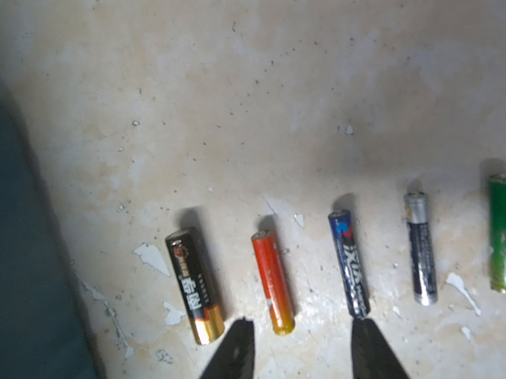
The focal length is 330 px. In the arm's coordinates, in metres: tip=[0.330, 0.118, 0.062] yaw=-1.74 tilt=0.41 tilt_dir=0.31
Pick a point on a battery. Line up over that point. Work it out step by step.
Battery: at (264, 238)
Going straight down, the gripper lands at: (322, 262)
Offset right in the picture ≈ -0.024 m
Offset up in the picture ≈ 0.011 m
Picture right, in the arm's axes = (cos(yaw), sin(yaw)) = (cos(-1.74), sin(-1.74)) = (-0.168, -0.986)
Picture up, in the arm's axes = (-sin(yaw), cos(yaw)) = (0.986, -0.168)
Move = offset right × picture right + offset up × picture up = -0.024 × (-0.168, -0.986) + 0.011 × (0.986, -0.168) = (0.015, 0.022) m
Goal = tip + move = (0.330, 0.118) + (0.015, 0.022) = (0.345, 0.140) m
Distance to move = √(0.015² + 0.022²) = 0.027 m
Lined up before moving (within 0.02 m)? 0.027 ≥ 0.02, so no
